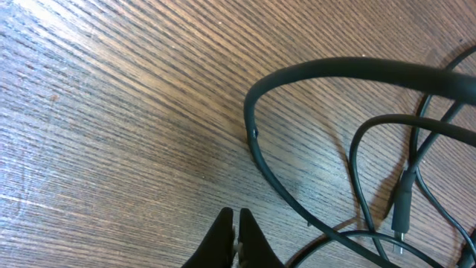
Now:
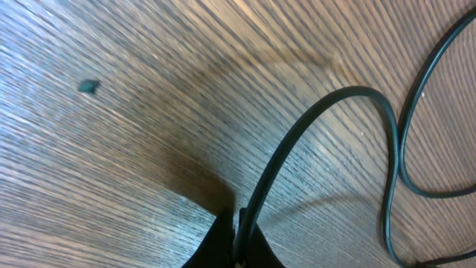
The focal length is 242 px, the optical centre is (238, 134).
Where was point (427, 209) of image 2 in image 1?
[456, 232]
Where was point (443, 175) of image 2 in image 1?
[460, 205]
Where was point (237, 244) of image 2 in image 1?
on the gripper
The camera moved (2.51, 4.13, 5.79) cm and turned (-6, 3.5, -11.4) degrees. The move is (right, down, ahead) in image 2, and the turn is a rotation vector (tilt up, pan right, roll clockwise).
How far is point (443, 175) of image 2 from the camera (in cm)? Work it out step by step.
In image 1: (460, 205)
Lens distortion: small
With the camera's turn undone = (460, 205) rotated by (6, -3.5, 11.4) degrees = (414, 213)
Disparity in y = 213 - 175 = 38 px
Pixels from centre = 213 - 134 = 79 px
Depth = (focal length * move down - pixels from centre * move ahead) / disparity = (242 * 4.13 - 79 * 5.79) / 38 = (999.46 - 457.41) / 38 = 542.05 / 38 = 14.3 cm
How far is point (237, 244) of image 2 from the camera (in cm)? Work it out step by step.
In image 1: it moves with the camera, so can't triangulate
Depth ~ 6.7 cm
